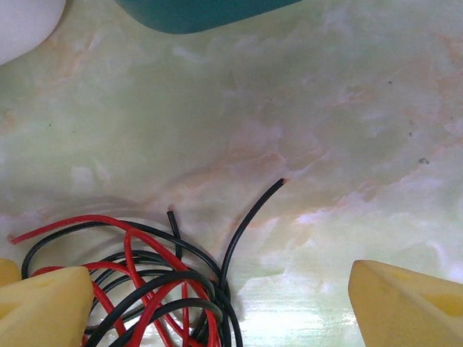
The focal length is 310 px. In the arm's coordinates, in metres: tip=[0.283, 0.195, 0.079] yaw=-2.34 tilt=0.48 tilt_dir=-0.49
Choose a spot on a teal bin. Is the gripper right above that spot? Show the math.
Teal bin: pixel (171, 1)
Going straight down, the gripper lands at: (237, 233)
Gap right in the image ≈ -0.018 m
Gap up in the image ≈ 0.094 m
Image right, in the arm's axes = (cos(yaw), sin(yaw)) = (cos(-2.34), sin(-2.34)) = (-0.696, -0.718)
Image up, in the arm's axes = (-sin(yaw), cos(yaw)) = (0.718, -0.696)
Move = gap right * image right + gap up * image up = -0.018 * (-0.696, -0.718) + 0.094 * (0.718, -0.696) = (0.080, -0.052) m
Goal = tip + move = (0.283, 0.195) + (0.080, -0.052) = (0.363, 0.143) m
Length of the move = sqrt(0.080^2 + (-0.052)^2) = 0.095 m
Lined up (within 0.02 m)? 0.095 >= 0.02, so no
